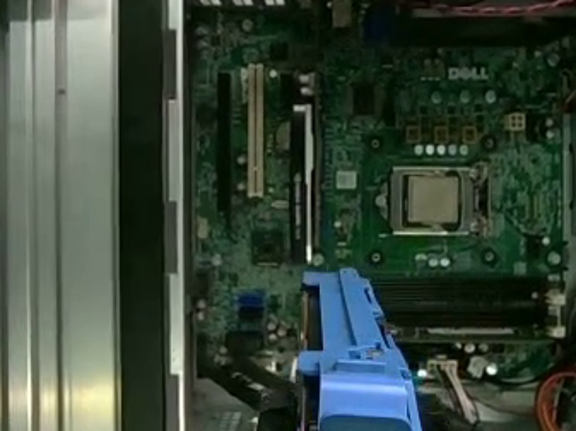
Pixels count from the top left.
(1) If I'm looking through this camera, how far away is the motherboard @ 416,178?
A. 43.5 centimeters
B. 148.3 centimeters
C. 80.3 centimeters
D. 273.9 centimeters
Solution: A
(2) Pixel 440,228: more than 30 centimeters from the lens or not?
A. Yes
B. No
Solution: A
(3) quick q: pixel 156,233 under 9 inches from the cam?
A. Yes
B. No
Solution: B
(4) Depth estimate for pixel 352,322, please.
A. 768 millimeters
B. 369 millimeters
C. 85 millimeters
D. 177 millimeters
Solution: D
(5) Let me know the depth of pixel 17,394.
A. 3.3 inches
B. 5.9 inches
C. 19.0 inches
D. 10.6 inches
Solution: C
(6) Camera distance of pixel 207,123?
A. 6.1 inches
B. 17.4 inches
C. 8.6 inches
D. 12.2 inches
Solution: B
